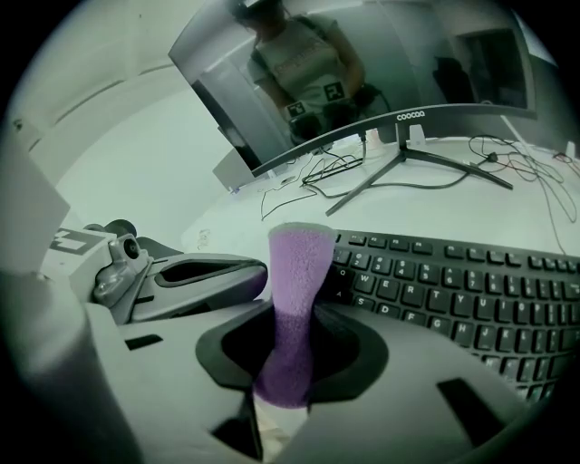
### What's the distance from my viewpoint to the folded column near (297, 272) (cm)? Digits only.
9.2

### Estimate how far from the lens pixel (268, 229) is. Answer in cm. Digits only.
30.9

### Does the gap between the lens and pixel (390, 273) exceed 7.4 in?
No

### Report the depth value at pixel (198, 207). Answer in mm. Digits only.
1509

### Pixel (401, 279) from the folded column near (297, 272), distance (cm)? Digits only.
8.1

